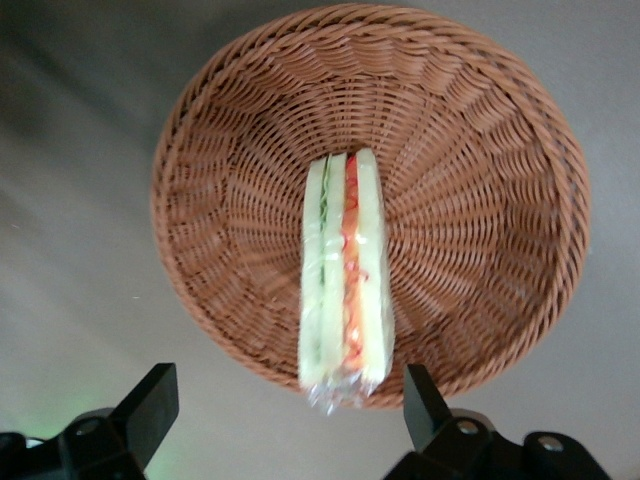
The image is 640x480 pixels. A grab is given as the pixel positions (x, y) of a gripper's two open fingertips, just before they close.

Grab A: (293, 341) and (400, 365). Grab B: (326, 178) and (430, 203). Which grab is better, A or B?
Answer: A

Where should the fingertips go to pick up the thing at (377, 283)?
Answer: [[275, 333], [412, 312]]

